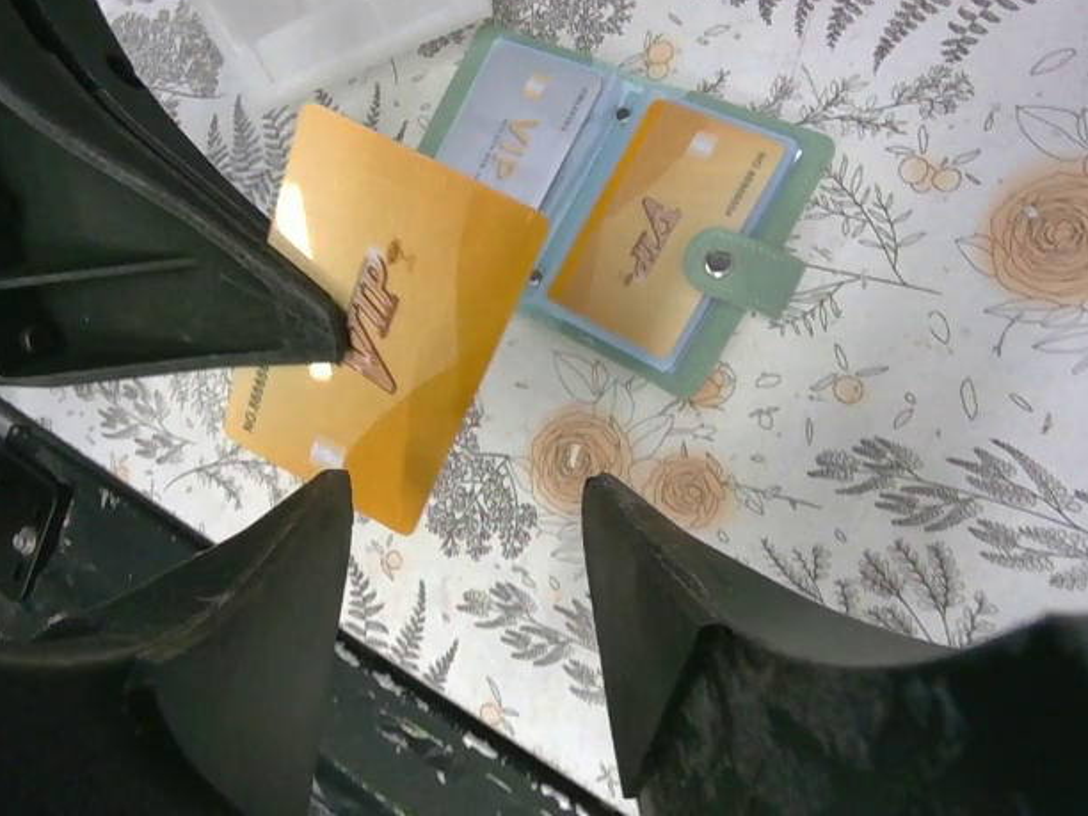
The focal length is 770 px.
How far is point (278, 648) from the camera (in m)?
0.093
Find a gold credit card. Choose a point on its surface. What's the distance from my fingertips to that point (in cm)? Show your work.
Where the fingertips would meet: pixel (465, 492), depth ≈ 14.9 cm
Gold credit card: pixel (699, 166), depth ≈ 27.9 cm
Ahead = object depth - fingertip depth = 27.9 - 14.9 = 13.0 cm
Right of the fingertips ≈ 8.5 cm
Down from the fingertips ≈ -10.3 cm
Straight-line distance = √(ahead² + right² + down²) = √(13.0² + 8.5² + (-10.3)²) = 18.6 cm
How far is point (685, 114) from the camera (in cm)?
28.4
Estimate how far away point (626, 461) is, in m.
0.288
